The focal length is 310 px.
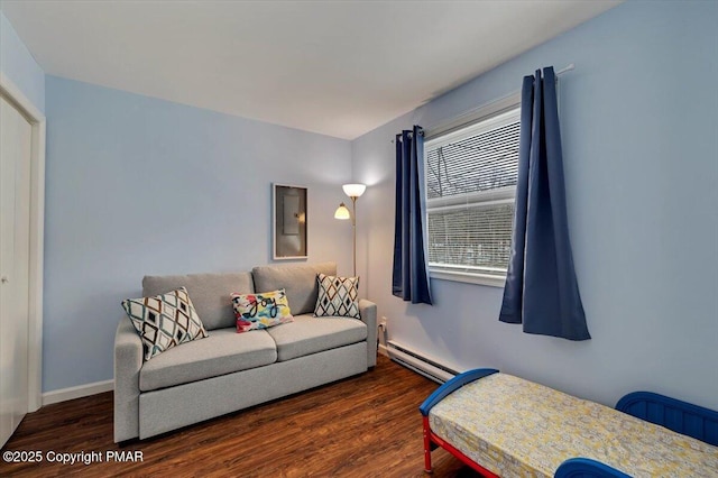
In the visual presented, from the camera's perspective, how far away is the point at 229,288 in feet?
9.17

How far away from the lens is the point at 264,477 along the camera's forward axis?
1.64 m

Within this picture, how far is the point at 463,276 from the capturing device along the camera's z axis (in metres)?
2.50

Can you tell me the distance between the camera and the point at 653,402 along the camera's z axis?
60.9 inches

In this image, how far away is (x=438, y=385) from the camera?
2646 millimetres

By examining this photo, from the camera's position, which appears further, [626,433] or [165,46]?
[165,46]

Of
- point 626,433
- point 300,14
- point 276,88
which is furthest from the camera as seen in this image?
point 276,88

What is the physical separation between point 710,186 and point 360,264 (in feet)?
9.42

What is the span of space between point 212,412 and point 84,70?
8.70ft

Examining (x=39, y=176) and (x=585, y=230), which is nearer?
(x=585, y=230)

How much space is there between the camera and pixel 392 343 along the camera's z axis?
3178 millimetres

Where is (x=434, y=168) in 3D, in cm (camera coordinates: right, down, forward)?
(69, -64, 285)

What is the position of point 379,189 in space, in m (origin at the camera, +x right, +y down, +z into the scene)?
(0.23, -0.55, 3.45)

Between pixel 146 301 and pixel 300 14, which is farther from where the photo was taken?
pixel 146 301

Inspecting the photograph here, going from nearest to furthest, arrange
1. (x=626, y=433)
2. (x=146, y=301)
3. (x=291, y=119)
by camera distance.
(x=626, y=433), (x=146, y=301), (x=291, y=119)

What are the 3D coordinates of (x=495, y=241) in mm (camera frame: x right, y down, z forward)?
(1022, 21, 2346)

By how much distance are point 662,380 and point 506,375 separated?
0.74m

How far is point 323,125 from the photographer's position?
3.42 metres

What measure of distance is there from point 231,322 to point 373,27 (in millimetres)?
2498

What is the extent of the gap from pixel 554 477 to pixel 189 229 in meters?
3.07

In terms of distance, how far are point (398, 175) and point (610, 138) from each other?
163cm

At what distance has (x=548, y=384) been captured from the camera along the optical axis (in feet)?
6.56

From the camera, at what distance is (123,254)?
2.63 metres
